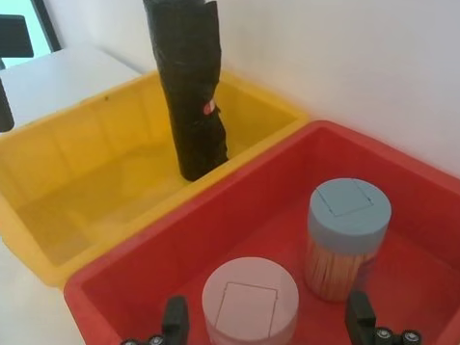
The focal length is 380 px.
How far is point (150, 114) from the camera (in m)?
0.404
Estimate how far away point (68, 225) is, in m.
0.341
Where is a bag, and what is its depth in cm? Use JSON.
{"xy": [189, 82], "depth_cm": 29.5}
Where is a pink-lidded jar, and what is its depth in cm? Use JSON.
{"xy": [249, 308], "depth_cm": 18.9}
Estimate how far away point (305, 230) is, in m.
0.328
